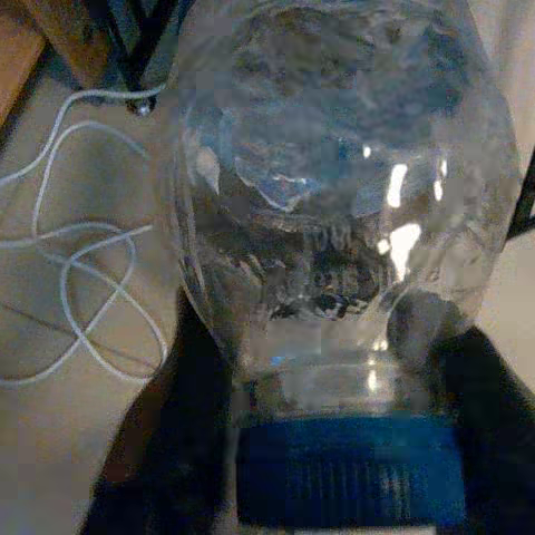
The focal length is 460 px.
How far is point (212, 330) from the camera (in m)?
0.072
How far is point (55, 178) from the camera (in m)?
0.653
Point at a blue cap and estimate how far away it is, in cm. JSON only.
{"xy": [353, 470], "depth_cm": 5.6}
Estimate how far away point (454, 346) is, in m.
0.073
